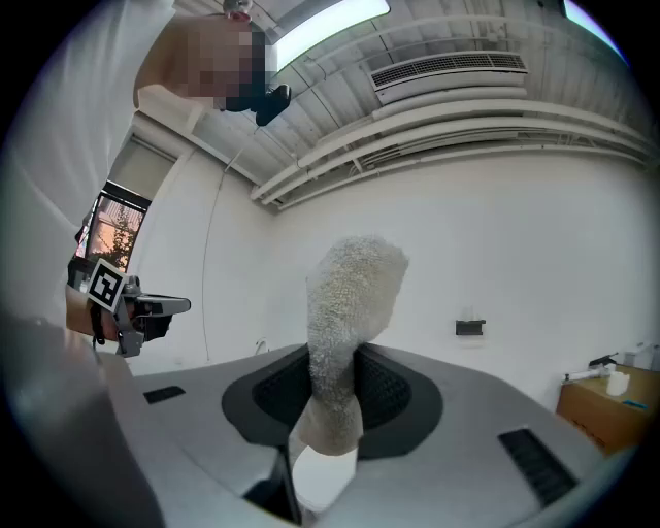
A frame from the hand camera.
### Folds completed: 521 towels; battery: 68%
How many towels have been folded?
521 towels

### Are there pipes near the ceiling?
Yes, there are.

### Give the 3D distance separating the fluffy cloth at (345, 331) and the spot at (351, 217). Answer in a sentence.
The straight-line distance between the fluffy cloth at (345, 331) and the spot at (351, 217) is 1.74 metres.

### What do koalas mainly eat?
Eucalyptus leaves

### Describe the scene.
A gripper holds a fluffy, off-white piece of fabric between its dark fingers in a white-walled room. A person in a white top stands on the left with a device bearing a square black-and-white marker at their wrist. Pipes and a vent run along the ceiling, and a cardboard box sits on the right.

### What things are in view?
Gripper, fluffy fabric, person, marker, window, pipes, vent, light, cardboard box

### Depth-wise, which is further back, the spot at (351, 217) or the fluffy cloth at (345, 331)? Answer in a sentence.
Depth comparison of the spot at (351, 217) and the fluffy cloth at (345, 331): the farther is the spot at (351, 217).

